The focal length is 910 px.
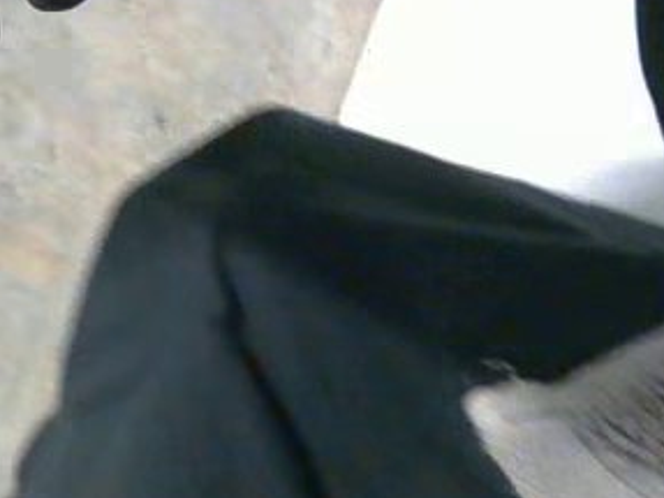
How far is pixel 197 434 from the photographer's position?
0.454 ft

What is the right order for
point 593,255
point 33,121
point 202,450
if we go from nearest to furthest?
point 202,450, point 593,255, point 33,121

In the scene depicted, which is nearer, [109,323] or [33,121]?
[109,323]

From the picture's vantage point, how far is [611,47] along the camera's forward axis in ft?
0.91

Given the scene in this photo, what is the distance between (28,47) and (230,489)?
428mm

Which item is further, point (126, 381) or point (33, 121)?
point (33, 121)

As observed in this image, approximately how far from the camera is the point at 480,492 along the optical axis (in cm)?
13.5

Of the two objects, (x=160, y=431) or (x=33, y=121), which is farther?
(x=33, y=121)

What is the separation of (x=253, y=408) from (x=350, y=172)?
4.9cm

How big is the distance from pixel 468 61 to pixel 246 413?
10.66 inches

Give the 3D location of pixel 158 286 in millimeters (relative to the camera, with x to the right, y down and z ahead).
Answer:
(-30, 6, 155)

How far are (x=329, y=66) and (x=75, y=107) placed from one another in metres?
0.15

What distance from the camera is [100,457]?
14.9 cm

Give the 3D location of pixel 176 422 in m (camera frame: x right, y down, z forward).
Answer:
(-0.024, 0.027, 0.140)

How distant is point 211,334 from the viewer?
14.4cm

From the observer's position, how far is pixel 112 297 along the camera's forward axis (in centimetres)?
16.4

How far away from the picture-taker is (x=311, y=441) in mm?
137

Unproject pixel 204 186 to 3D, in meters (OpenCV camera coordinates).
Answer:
(-0.023, -0.011, 0.159)

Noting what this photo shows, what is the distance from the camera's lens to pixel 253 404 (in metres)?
0.14

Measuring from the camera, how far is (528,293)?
6.12 inches

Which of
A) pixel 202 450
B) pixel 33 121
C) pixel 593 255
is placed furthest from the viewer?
pixel 33 121

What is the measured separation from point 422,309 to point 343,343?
0.048ft

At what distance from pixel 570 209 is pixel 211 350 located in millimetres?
74
